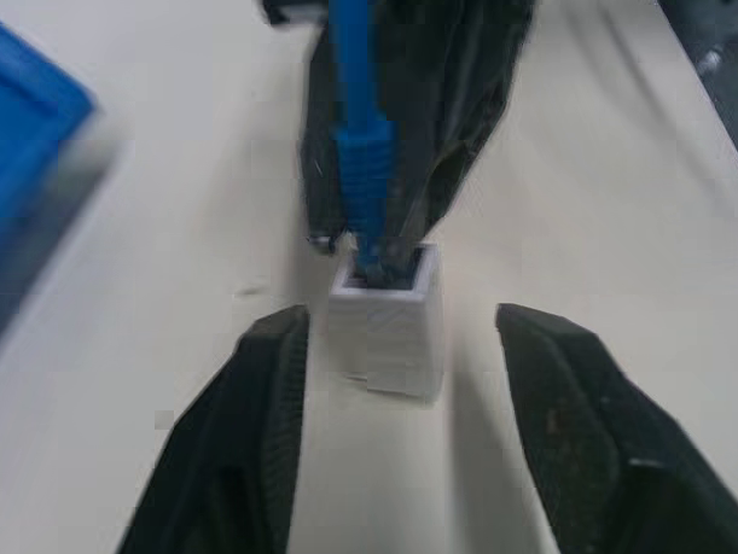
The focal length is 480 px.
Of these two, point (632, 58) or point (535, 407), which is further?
point (632, 58)

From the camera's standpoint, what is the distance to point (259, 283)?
0.472 ft

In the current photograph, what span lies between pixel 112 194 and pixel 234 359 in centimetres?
12.2

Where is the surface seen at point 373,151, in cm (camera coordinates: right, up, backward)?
(0.1, 1.9, -7.3)

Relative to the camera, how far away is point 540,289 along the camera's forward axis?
13.5 centimetres

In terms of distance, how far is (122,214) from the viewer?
16.3 centimetres

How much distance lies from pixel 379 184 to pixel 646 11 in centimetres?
24.6

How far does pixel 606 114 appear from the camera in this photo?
0.190m

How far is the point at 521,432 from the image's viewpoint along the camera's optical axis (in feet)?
0.323

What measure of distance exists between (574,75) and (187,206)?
0.171m

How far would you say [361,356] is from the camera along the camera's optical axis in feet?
0.348

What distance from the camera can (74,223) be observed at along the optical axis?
160 millimetres

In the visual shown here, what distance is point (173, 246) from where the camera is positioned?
0.504 feet

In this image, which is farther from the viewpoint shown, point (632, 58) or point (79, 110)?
point (632, 58)

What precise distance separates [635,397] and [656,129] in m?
0.158

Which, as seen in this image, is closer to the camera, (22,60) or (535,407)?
(535,407)

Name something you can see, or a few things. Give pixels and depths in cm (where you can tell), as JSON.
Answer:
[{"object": "blue cable", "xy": [358, 167]}, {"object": "white coupler", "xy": [388, 330], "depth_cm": 9.7}]

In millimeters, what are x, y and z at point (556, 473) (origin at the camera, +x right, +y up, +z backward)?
(30, -31, -75)
